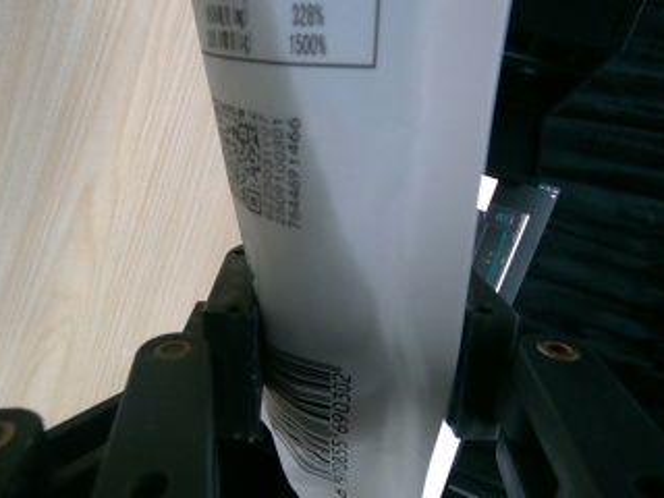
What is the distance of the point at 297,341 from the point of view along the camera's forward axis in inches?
3.05

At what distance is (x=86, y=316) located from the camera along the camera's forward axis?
25.0 centimetres

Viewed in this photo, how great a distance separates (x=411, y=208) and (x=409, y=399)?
0.115 feet

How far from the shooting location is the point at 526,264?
1686 mm

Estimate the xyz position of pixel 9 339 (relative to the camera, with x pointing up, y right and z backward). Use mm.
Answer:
(-42, -151, -200)

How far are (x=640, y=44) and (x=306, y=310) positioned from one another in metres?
2.292

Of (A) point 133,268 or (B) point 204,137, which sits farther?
(B) point 204,137

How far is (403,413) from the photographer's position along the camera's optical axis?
0.264ft

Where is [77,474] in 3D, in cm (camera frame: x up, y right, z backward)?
(-3.1, -3.4, -5.8)

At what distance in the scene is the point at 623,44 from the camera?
1362 millimetres

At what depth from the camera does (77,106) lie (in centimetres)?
19.2

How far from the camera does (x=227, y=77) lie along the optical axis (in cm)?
6.1

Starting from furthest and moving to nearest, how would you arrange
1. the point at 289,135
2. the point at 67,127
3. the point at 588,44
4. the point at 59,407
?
the point at 588,44, the point at 59,407, the point at 67,127, the point at 289,135

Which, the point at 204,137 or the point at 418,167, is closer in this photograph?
the point at 418,167

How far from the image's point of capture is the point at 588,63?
4.795 ft

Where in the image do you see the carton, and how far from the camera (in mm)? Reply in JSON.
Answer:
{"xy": [349, 208], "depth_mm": 64}

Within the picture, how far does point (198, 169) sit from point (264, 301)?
0.855ft

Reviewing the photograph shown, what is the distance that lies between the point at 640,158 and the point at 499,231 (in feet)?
2.465
